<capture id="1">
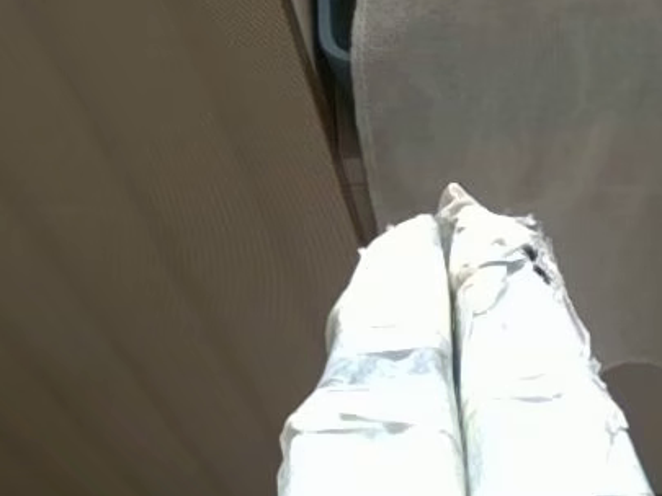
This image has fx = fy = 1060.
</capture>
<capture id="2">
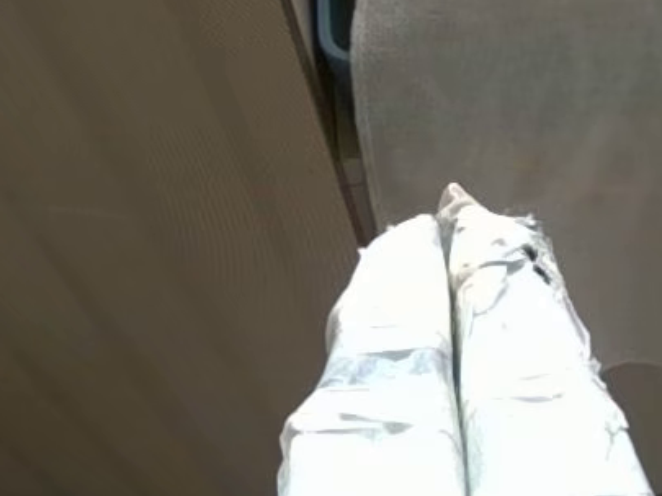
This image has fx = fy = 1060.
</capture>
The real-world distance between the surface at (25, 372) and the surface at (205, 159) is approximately 18 cm.
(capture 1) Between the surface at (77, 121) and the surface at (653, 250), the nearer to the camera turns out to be the surface at (77, 121).
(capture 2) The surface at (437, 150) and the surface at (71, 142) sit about 13 cm from each other.
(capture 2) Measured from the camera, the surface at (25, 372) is 49 cm away.
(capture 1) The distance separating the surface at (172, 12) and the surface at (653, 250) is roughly 23 cm.
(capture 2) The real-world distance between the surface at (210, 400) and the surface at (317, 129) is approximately 20 cm.
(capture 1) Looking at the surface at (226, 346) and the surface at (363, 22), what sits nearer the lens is the surface at (363, 22).
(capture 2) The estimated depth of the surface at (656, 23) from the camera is 36 cm.
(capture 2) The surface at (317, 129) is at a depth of 36 cm.
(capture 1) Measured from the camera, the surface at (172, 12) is 32 cm away.
